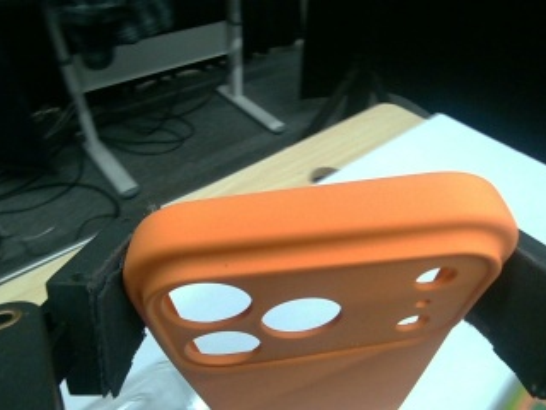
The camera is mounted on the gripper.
Depth ordering question: the phone case near (321, 257) in front of point (487, 125) relative to the camera? Write 1 for yes and 0 for no. -> 1
Estimate how far the phone case near (321, 257) lies from point (442, 308) in the physical scene. -> Roughly 4 cm.
I need to know: is point (275, 36) nearer the camera than point (306, 231) is? Write 1 for yes and 0 for no. -> 0
what depth is point (442, 308) at -> Roughly 8 cm.
need distance point (365, 284) to point (33, 243) -> Roughly 140 cm.
